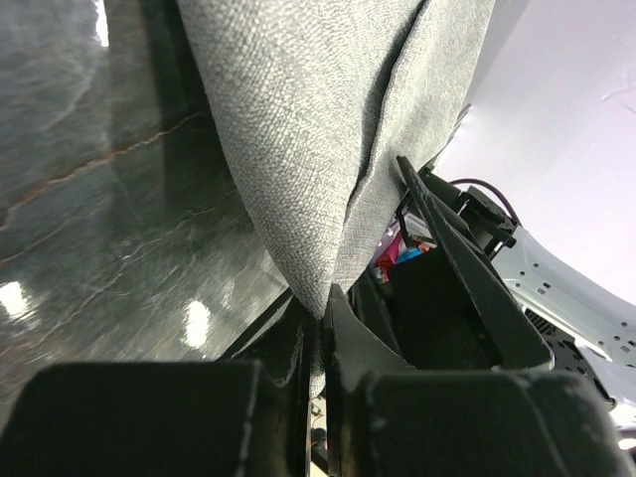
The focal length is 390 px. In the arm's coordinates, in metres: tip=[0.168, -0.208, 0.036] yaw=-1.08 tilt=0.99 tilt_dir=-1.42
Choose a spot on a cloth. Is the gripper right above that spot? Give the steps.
Cloth: pixel (376, 54)
Going straight down, the gripper lands at: (248, 241)
Offset right in the image ~ 0.080 m
Offset up in the image ~ 0.035 m
Image right, in the arm's axes = (cos(yaw), sin(yaw)) = (cos(-1.08), sin(-1.08)) = (0.471, -0.882)
Image up, in the arm's axes = (-sin(yaw), cos(yaw)) = (0.882, 0.471)
Move = offset right * image right + offset up * image up = 0.080 * (0.471, -0.882) + 0.035 * (0.882, 0.471) = (0.069, -0.054) m
Target = tip + move = (0.168, -0.208) + (0.069, -0.054) = (0.237, -0.262) m
Distance to move = sqrt(0.069**2 + (-0.054)**2) = 0.088 m
Lined up (within 0.02 m)? 0.088 >= 0.02, so no
